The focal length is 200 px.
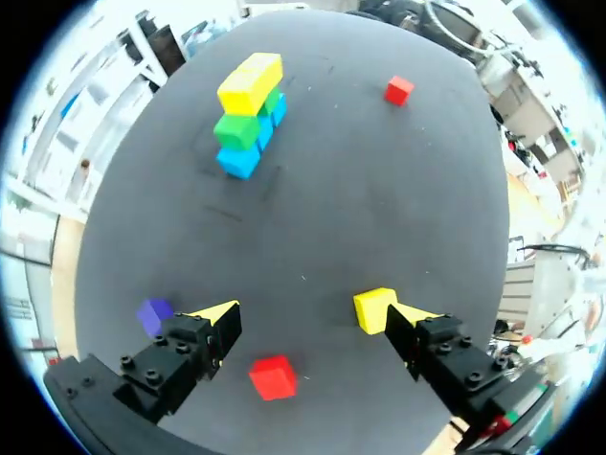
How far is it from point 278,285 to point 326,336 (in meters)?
0.07

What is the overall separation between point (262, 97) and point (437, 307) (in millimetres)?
268

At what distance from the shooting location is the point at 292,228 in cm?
19.2

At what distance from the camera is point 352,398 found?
0.486ft

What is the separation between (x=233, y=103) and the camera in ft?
0.46

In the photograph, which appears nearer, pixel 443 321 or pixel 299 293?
pixel 443 321

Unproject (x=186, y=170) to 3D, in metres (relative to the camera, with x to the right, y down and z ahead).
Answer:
(-0.146, -0.072, 0.213)

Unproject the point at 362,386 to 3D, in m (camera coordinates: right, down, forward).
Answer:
(0.058, 0.162, 0.151)

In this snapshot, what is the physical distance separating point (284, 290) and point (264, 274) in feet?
0.08

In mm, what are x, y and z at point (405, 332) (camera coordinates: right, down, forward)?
(45, 47, 72)

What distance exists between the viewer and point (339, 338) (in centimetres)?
16.6

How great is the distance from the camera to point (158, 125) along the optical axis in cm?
23.8

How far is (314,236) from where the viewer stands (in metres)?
0.19

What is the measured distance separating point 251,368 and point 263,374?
3.8 centimetres

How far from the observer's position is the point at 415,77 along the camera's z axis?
0.25 m

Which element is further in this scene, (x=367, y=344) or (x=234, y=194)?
(x=234, y=194)

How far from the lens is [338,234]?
189mm

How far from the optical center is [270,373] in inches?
5.28

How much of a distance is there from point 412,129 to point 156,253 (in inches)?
14.01

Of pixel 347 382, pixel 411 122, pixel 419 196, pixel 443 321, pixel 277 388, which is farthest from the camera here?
pixel 411 122

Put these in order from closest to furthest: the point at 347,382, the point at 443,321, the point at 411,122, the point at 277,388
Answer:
the point at 443,321 < the point at 277,388 < the point at 347,382 < the point at 411,122

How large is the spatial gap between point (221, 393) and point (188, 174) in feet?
0.85
